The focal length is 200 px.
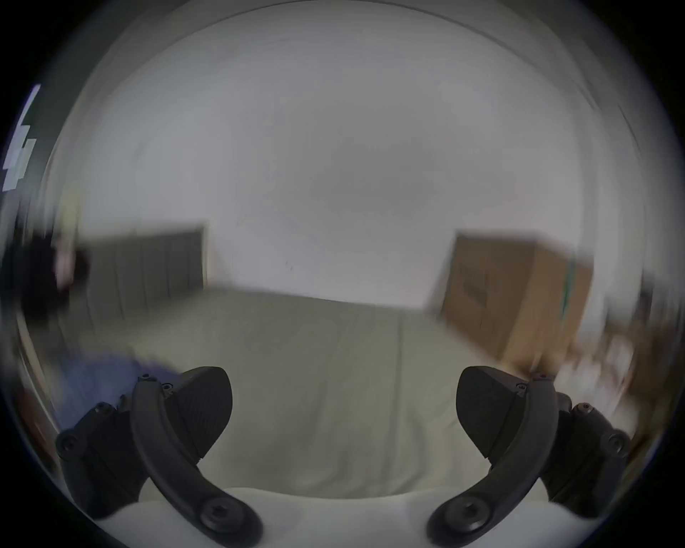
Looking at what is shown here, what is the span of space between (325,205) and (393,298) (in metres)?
0.640

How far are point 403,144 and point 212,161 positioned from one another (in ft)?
3.922

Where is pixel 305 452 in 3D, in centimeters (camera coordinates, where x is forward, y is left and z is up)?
(28.6, 7.0, -34.0)

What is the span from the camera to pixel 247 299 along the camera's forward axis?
1.120 metres

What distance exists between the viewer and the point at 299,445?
30.1cm

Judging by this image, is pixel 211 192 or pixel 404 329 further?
pixel 211 192

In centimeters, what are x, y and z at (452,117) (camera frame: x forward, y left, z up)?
(85.2, -66.0, 93.5)

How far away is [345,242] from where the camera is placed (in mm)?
1075

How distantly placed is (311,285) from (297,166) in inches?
26.73

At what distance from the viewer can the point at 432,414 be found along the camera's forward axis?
359 mm

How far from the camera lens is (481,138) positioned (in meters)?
0.859

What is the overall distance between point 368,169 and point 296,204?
43.3 cm

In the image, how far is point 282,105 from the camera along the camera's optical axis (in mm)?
922

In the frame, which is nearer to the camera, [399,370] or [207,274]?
[399,370]

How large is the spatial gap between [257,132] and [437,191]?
3.661 feet

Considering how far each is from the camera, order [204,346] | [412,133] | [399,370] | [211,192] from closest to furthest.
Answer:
[399,370] < [204,346] < [412,133] < [211,192]

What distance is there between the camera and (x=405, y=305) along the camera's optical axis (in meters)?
1.065

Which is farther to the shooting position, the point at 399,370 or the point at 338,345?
the point at 338,345

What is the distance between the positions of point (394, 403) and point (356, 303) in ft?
2.317

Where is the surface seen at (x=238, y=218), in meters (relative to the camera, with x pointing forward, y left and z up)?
(1.087, 0.620, 0.338)

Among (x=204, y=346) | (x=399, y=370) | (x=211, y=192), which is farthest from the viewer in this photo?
(x=211, y=192)

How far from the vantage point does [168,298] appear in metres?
0.775

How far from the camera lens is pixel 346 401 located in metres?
0.428
